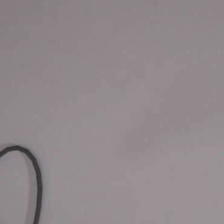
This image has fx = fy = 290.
Say the depth of the spot at pixel column 129, row 116. (in cm)
Close to 26.4 cm.
Let me know the depth of the spot at pixel column 194, row 208. (in cm)
Approximately 26.2 cm.
What's the distance from my viewpoint to the spot at pixel column 146, row 46 in cm?
Around 25.9 cm.
What is the depth value of the spot at pixel column 208, row 171 in cm?
It's about 25.9 cm away.
How far is the spot at pixel column 102, row 176 from where the picture was taken in cm?
27.0 cm from the camera.
